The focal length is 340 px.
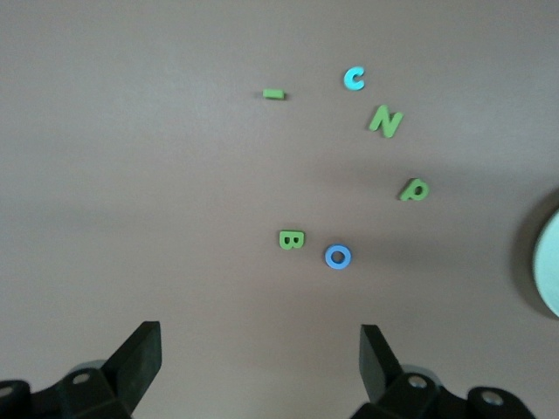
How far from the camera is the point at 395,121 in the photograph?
1.319ft

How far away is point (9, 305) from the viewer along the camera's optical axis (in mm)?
488

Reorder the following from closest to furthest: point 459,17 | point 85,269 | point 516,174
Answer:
point 459,17
point 516,174
point 85,269

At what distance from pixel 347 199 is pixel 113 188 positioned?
0.304m

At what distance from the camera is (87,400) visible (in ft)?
0.307

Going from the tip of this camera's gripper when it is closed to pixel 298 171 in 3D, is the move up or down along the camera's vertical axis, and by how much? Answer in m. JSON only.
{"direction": "up", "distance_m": 0.115}

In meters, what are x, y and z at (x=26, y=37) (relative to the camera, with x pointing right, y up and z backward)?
(-0.309, 0.213, -0.407)

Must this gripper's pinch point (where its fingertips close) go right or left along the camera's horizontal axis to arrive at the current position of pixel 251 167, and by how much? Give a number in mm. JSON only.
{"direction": "left", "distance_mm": 28}

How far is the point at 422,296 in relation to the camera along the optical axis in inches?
17.94

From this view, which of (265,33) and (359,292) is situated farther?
(359,292)

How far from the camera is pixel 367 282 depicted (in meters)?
0.455

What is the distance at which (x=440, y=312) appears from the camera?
0.459 m

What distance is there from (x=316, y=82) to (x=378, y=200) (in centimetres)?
16.4

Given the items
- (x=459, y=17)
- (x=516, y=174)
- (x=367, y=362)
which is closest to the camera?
(x=367, y=362)

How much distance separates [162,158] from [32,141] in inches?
6.73

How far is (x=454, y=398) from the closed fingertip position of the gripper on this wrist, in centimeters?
8.7

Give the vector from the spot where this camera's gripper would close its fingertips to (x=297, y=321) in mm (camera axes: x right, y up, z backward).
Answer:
(31, -89, -308)

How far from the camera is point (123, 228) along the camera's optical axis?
0.454 m

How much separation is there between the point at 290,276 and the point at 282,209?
93 millimetres

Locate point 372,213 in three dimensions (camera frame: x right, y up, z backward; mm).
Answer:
(116, 0, -435)

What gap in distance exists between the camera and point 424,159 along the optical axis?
16.41 inches

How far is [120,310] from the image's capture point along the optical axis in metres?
0.481

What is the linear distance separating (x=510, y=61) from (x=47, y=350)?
0.732 m

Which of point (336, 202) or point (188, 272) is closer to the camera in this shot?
point (336, 202)

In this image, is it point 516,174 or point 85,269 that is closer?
point 516,174

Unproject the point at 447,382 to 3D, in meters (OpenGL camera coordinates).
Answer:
(0.237, -0.244, -0.481)

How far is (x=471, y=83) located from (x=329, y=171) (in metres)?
0.194
